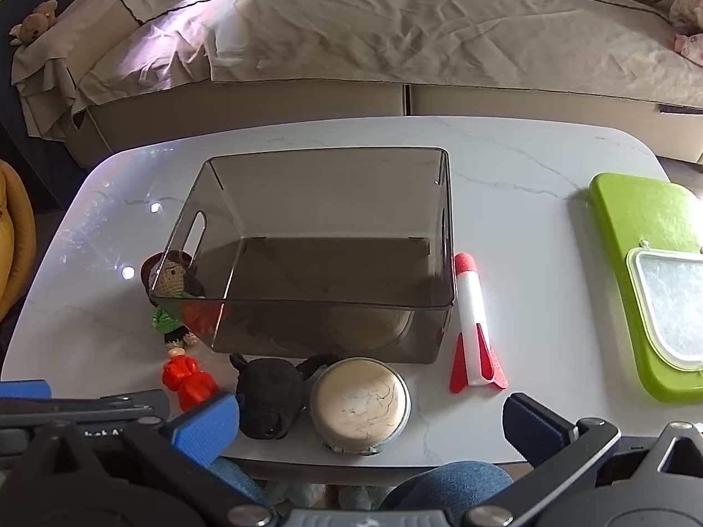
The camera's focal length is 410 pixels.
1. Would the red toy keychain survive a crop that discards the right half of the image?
yes
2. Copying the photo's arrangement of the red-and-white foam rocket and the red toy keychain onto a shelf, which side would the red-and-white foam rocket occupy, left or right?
right
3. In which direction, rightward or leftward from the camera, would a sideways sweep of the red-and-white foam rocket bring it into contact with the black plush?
leftward
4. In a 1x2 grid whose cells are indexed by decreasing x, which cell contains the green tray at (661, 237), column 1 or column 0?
column 0
